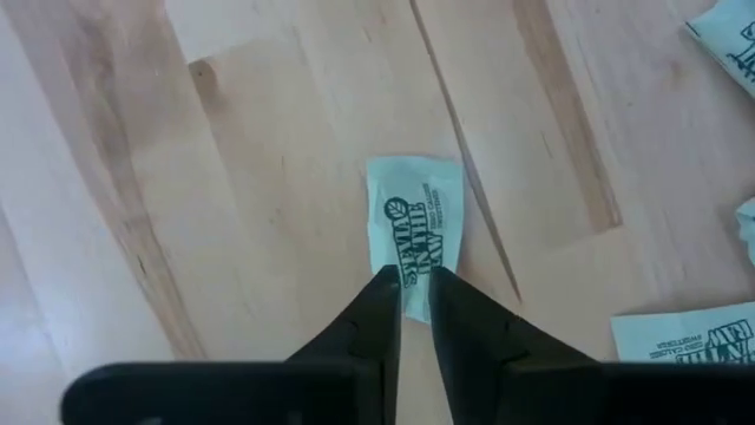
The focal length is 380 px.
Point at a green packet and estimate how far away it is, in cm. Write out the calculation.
Pixel: (415, 183)
Edge pixels: (415, 157), (415, 319)
Size in the image = 319 - 157 = 162 px
Real size ≈ 5.7 cm
Depth = focal length * real size / size in the image = 380 * 5.7 / 162 = 13.4 cm
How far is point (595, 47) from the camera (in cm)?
13.5
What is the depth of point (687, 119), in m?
0.134
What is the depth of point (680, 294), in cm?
13.6
